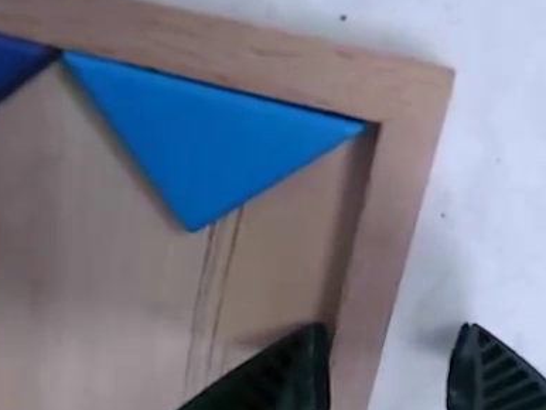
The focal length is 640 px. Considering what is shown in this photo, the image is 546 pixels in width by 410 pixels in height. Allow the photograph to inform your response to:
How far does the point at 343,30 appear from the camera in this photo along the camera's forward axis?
0.341ft

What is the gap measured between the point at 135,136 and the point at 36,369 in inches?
2.14

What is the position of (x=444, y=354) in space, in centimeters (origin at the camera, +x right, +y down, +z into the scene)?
(3.3, 2.9, 11.8)

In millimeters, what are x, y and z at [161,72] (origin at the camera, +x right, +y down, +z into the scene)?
(-17, -20, 103)

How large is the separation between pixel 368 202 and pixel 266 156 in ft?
0.06

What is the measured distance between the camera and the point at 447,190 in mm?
109

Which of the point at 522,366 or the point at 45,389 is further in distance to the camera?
the point at 45,389

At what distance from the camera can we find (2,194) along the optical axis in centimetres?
11.9

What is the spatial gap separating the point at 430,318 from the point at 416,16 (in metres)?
0.05

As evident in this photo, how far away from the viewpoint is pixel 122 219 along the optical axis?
117 millimetres

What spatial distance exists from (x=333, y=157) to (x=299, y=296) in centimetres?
2.7

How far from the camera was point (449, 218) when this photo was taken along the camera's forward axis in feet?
0.36

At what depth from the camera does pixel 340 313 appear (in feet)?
0.37

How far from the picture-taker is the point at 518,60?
101 millimetres

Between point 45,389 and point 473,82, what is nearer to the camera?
point 473,82

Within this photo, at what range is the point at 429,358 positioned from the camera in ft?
0.39

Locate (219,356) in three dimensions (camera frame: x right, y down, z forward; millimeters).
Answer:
(-10, 29, 123)

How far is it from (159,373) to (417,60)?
7.6 centimetres

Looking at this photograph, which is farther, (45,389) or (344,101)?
(45,389)

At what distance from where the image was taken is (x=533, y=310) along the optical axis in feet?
0.37

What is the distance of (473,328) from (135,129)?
0.218 feet
